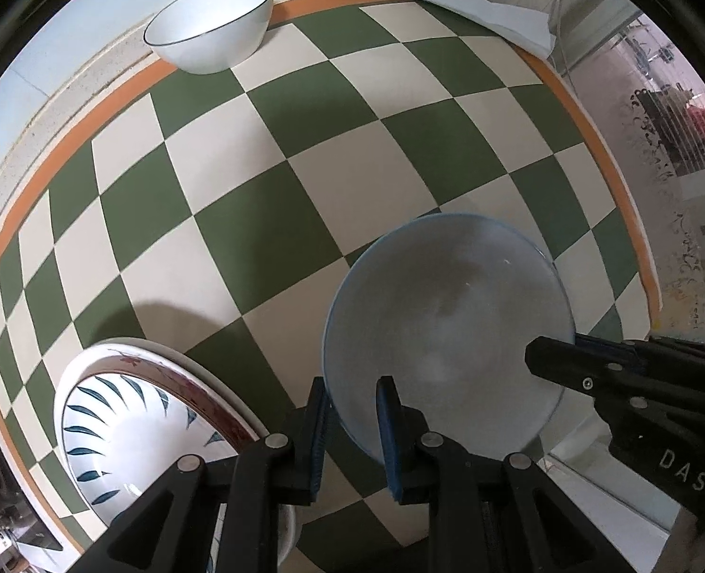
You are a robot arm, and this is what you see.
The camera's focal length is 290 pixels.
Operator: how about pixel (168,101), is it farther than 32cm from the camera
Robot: no
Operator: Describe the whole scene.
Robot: A black gripper reaches over a green and cream checkered surface with an orange border. A round grey-blue dish is by the gripper's fingers, and a white dish with blue leaf-like marks sits at the lower left. A white bowl with a dark rim stands near the top edge.
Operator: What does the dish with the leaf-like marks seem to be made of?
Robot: Glazed ceramic
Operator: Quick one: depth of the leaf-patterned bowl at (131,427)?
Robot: about 14.4cm
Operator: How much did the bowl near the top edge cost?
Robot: Can't tell from the photo
